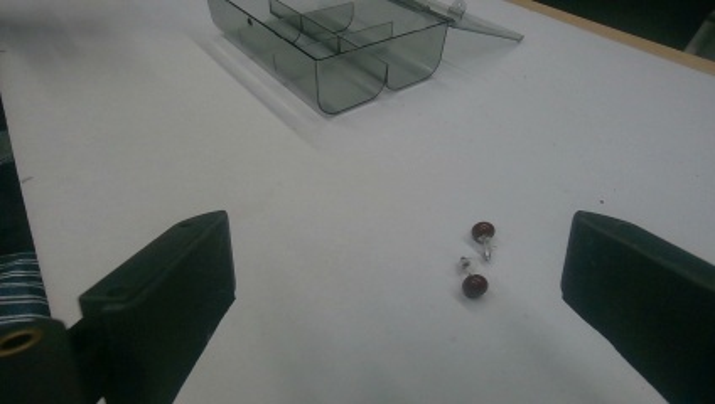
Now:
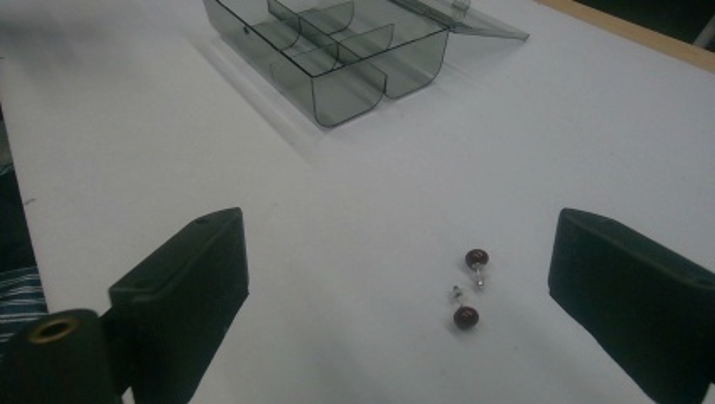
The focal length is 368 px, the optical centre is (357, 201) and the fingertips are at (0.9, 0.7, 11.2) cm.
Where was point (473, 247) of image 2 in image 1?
[479, 221]
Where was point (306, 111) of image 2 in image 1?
[308, 100]
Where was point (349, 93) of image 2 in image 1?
[351, 84]
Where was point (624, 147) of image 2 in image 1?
[625, 139]
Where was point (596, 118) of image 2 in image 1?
[595, 112]
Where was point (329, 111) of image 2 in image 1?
[331, 100]
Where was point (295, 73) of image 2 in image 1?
[299, 60]
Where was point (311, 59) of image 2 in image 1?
[313, 48]
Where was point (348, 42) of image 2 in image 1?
[349, 37]
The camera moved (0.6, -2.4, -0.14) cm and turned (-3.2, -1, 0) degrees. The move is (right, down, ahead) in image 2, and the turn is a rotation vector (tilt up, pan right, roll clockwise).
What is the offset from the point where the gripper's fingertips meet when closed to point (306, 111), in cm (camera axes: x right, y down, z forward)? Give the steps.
In image 1: (308, 100)
Lens distortion: small
With the camera's turn undone = (308, 100) rotated by (3.2, 1, 0) degrees = (314, 78)
Shift in y = 78 - 111 = -33 px
Pixels from centre = 78 - 201 = -123 px
Depth = (focal length * move down - pixels from centre * move ahead) / shift = (368 * (-2.4) - (-123) * (-0.14)) / (-33) = (-883.2 - 17.22) / (-33) = -900.42 / (-33) = 27.3 cm
Right of the camera = (x - centre x) * depth / focal length = (306 - 357) * 27.3 / 368 = -3.8 cm
Down from the camera = (y - centre y) * depth / focal length = (111 - 201) * 27.3 / 368 = -6.7 cm
Offset = (right, down, depth) - fingertips = (-3.8, -6.7, 27.3) - (0.9, 0.7, 11.2) = (-4.7, -7.4, 16.1) cm
Between the fingers? no
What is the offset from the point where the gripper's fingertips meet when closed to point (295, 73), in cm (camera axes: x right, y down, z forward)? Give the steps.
In image 1: (299, 60)
Lens distortion: small
With the camera's turn undone = (299, 60) rotated by (3.2, 1, 0) degrees = (304, 36)
Shift in y = 36 - 73 = -37 px
Pixels from centre = 36 - 201 = -165 px
Depth = (focal length * move down - pixels from centre * move ahead) / shift = (368 * (-2.4) - (-165) * (-0.14)) / (-37) = (-883.2 - 23.1) / (-37) = -906.3 / (-37) = 24.5 cm
Right of the camera = (x - centre x) * depth / focal length = (295 - 357) * 24.5 / 368 = -4.1 cm
Down from the camera = (y - centre y) * depth / focal length = (73 - 201) * 24.5 / 368 = -8.5 cm
Offset = (right, down, depth) - fingertips = (-4.1, -8.5, 24.5) - (0.9, 0.7, 11.2) = (-5.0, -9.2, 13.3) cm
Between the fingers? no
